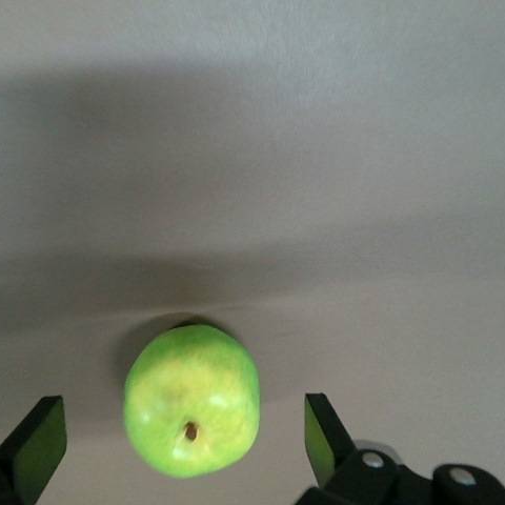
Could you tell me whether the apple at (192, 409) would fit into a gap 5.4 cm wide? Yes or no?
no
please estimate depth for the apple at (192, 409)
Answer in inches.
8.3 in
